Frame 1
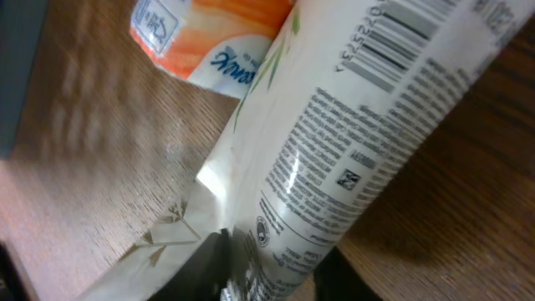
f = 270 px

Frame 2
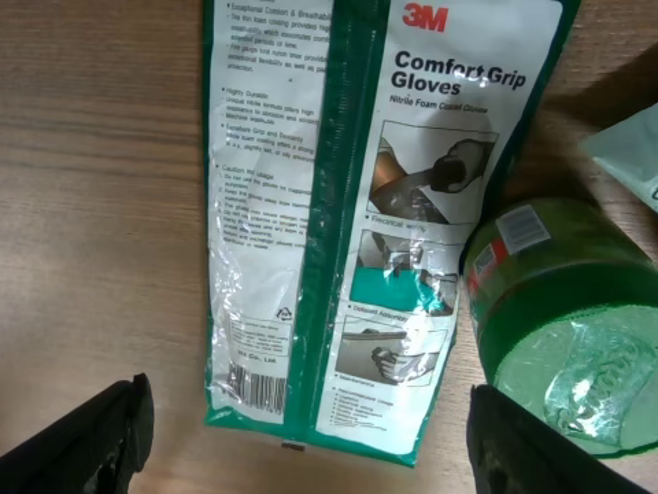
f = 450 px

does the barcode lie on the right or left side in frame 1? Right
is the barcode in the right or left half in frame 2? Right
